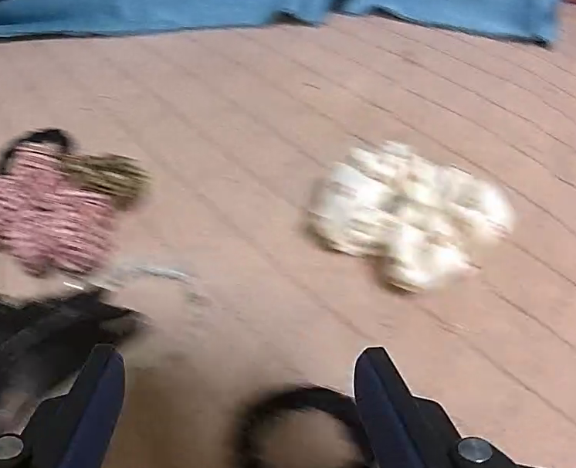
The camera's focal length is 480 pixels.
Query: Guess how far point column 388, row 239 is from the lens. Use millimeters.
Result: 218
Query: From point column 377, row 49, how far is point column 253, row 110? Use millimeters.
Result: 129
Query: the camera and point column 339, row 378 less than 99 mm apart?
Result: No
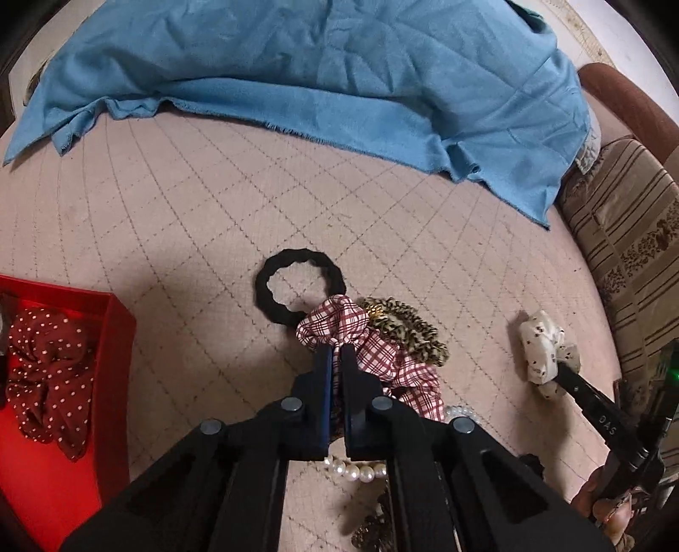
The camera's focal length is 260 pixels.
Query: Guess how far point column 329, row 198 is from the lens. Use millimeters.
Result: 211
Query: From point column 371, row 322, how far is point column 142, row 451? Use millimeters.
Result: 150
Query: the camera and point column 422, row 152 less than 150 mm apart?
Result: No
